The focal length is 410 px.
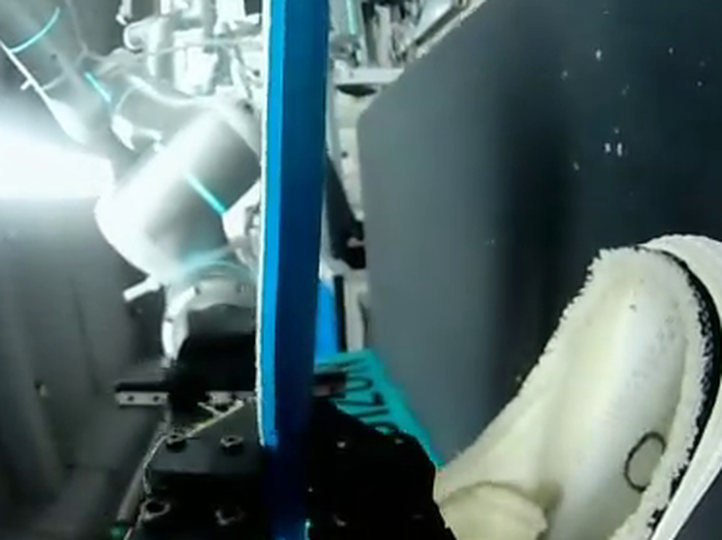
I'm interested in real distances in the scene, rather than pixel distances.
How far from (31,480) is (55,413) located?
0.723 metres

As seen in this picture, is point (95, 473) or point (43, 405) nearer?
point (43, 405)

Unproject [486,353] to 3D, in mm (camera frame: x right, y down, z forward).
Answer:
(99, 64, 305)

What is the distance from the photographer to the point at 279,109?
6.2 cm

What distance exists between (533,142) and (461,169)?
0.340 ft

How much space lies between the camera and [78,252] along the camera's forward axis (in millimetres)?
3307

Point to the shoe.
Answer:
(604, 440)

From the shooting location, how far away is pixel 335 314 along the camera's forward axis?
1473 mm

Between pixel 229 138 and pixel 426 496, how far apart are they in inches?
12.85

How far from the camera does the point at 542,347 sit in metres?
0.229

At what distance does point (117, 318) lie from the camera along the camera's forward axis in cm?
409.8

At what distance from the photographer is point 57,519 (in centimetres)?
232.8

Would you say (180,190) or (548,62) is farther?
(180,190)

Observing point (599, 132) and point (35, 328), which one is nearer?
point (599, 132)

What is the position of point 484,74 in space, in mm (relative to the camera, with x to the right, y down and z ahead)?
(91, -133, 254)

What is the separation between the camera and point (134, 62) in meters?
0.507

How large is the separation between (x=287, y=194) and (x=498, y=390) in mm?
270

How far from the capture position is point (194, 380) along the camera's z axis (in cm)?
20.9
